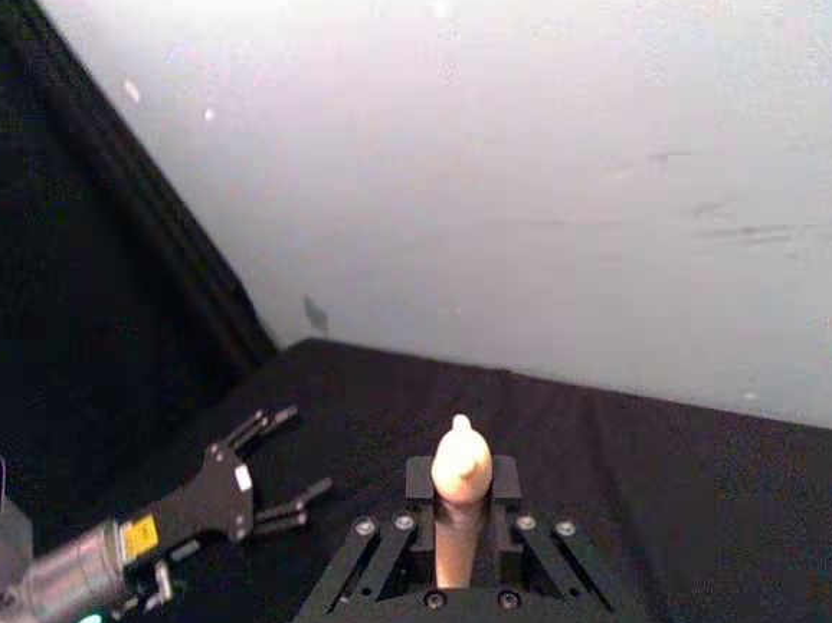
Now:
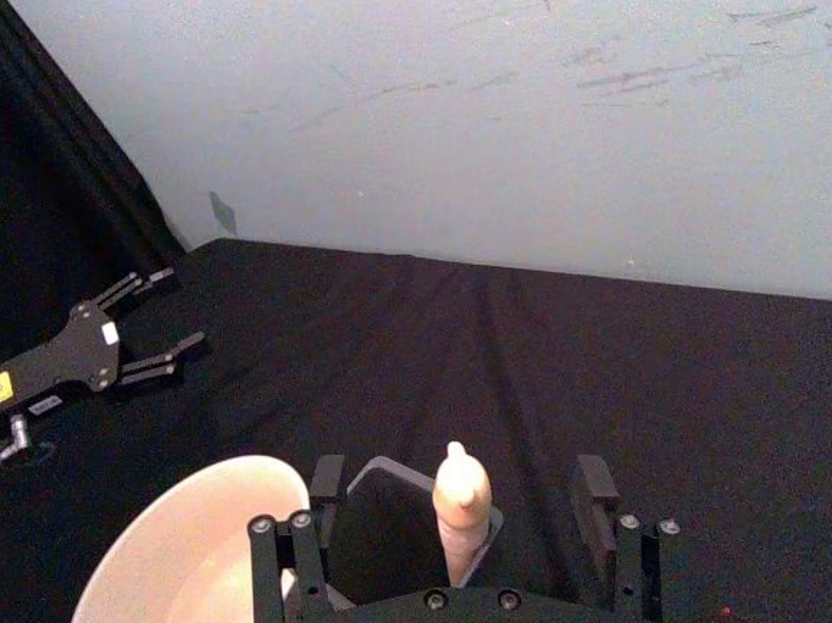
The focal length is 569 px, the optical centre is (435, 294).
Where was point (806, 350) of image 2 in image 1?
out of view
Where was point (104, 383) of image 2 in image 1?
[241, 533]
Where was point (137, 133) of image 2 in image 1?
[238, 241]
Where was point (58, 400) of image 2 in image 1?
[196, 546]
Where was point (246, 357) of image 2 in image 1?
[352, 476]
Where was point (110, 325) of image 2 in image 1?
[242, 470]
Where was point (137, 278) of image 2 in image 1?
[263, 417]
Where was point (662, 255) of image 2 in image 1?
[788, 393]
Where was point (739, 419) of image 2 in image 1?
out of view
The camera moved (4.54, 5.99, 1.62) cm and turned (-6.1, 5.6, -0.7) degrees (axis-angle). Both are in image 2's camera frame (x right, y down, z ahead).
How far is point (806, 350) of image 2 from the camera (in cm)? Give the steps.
In image 1: out of view, so can't triangulate
Depth by eye ≈ 33.4 cm
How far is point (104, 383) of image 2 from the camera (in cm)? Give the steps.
In image 1: (241, 533)
Lens distortion: small
Corrected for the turn = (241, 533) rotated by (6.1, -5.6, 0.7) degrees = (183, 469)
Parallax in y = 469 - 383 = 86 px
Pixels from centre = 469 - 294 = 175 px
Depth = (focal length * move down - pixels from centre * move ahead) / parallax = (569 * 5.99 - 175 * 1.62) / 86 = (3408.31 - 283.5) / 86 = 3124.81 / 86 = 36.3 cm
